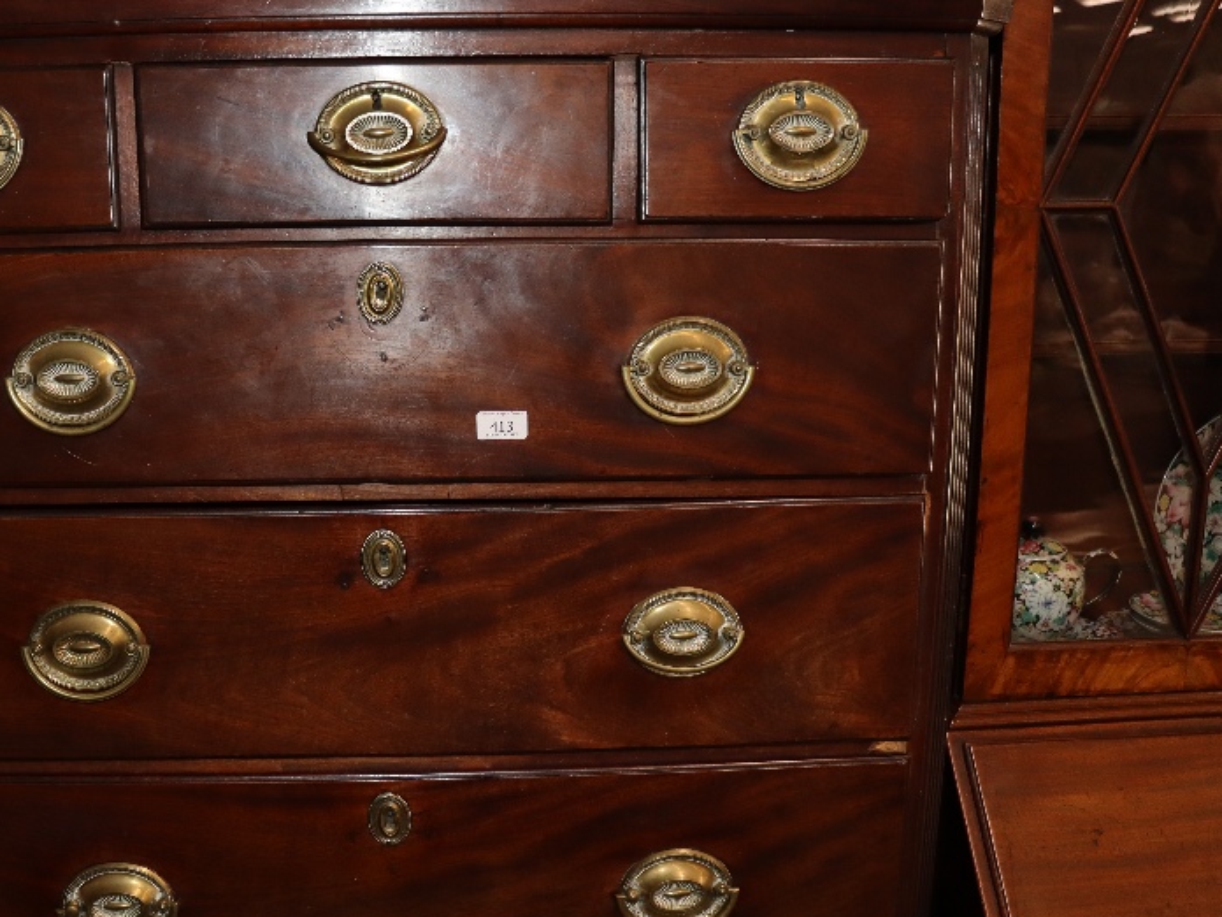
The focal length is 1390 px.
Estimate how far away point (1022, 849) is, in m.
1.164
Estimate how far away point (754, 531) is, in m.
1.083
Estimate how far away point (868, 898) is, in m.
1.141
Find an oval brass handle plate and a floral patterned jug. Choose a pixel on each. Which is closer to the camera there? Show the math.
Oval brass handle plate: at (799, 136), depth ~ 102.2 cm
Floral patterned jug: at (1054, 582), depth ~ 123.5 cm
Depths: 102.2 < 123.5
Closer to the camera: oval brass handle plate
